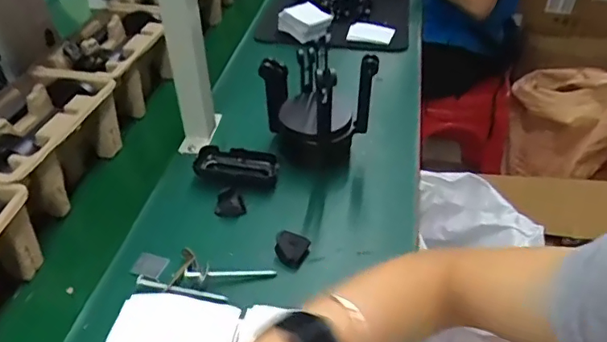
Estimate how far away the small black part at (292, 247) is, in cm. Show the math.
Endpoints: (276, 240), (309, 251)
Physical size ≈ 4.0 cm
Apparent size = √((309 - 276)² + (251 - 240)²) = 35 px
Focal length ≈ 520 px
Distance from the camera = focal length · physical size / apparent size = 520 · 4.0 / 35 = 59.4 cm
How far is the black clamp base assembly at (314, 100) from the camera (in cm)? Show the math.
Endpoints: (322, 37), (322, 167)
Physical size ≈ 17.4 cm
Apparent size = 167 - 37 = 130 px
Distance from the camera = focal length · physical size / apparent size = 520 · 17.4 / 130 = 69.6 cm
